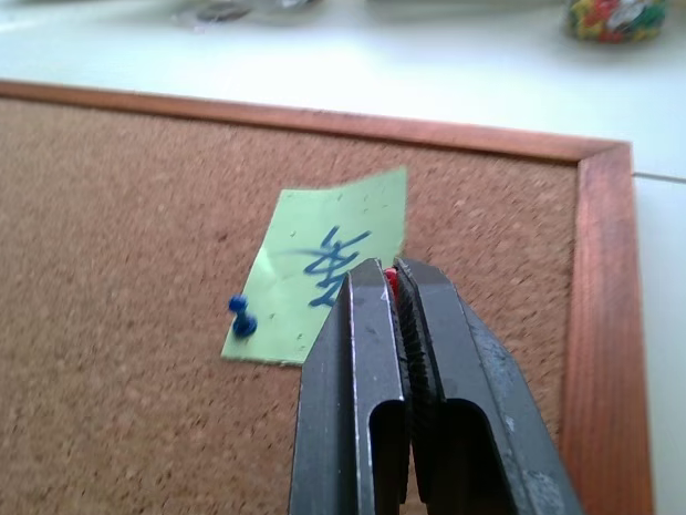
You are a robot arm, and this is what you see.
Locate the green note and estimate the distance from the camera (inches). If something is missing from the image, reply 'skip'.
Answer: 324,267, 5.6 inches
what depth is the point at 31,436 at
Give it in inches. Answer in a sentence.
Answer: By my estimate, the point at 31,436 is 4.4 inches from the camera.
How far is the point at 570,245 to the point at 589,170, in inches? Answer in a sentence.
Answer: distance from the point at 570,245 to the point at 589,170 is roughly 1.6 inches
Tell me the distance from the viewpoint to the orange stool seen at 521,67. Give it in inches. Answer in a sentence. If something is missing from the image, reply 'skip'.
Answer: skip
